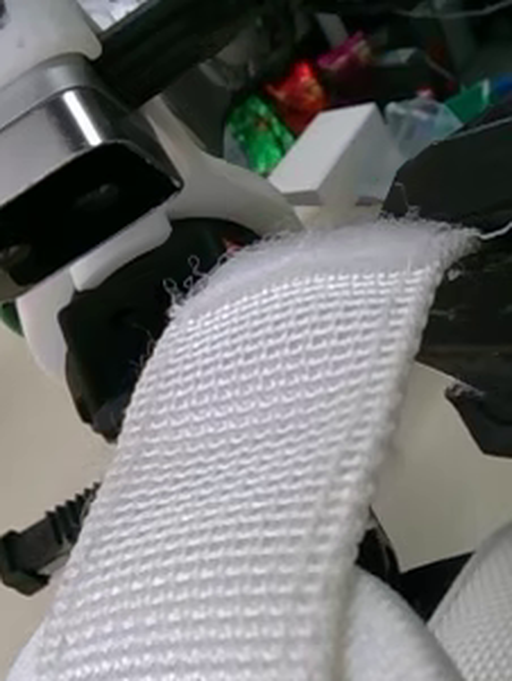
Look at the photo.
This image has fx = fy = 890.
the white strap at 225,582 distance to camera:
65 millimeters
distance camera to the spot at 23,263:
140 millimeters
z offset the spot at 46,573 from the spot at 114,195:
65 millimeters
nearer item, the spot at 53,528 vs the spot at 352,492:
The spot at 352,492
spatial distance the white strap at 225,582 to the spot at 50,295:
116 millimeters
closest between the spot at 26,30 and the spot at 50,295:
The spot at 26,30
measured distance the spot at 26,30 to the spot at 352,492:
87 millimeters
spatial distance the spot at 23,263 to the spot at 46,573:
89 millimeters
